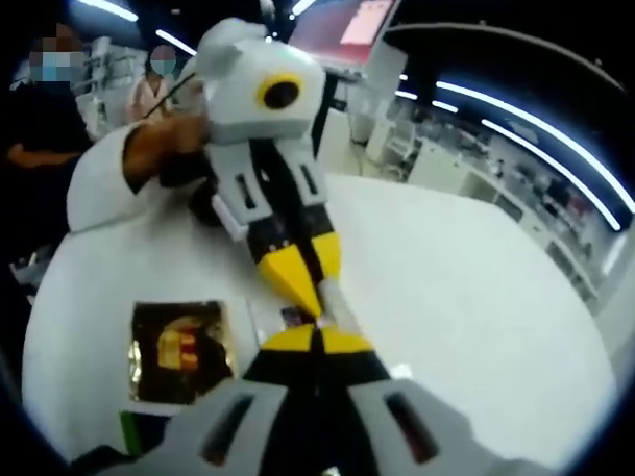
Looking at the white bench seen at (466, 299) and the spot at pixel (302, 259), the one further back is the white bench seen at (466, 299).
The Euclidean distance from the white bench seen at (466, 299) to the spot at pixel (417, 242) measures ten centimetres.
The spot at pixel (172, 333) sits ten centimetres from the camera.
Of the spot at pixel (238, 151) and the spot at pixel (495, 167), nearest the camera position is the spot at pixel (238, 151).
